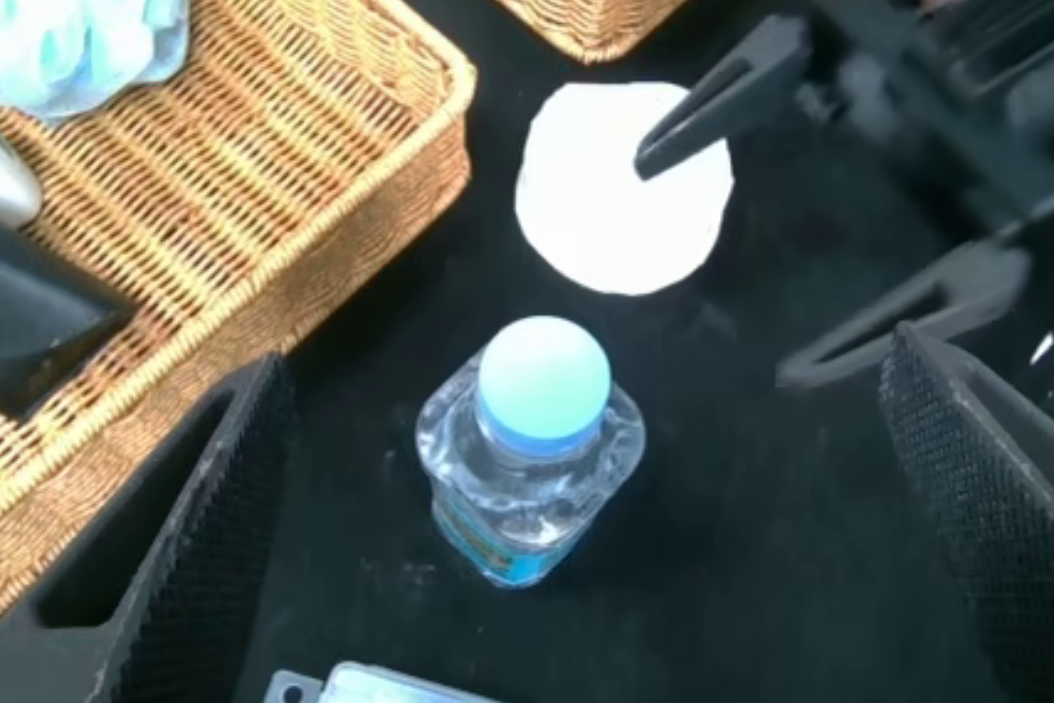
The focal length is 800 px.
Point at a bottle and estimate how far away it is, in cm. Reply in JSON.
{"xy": [529, 423], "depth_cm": 18.5}
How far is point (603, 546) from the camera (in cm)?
33.8
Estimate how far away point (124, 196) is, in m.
0.36
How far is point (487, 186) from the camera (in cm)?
39.3
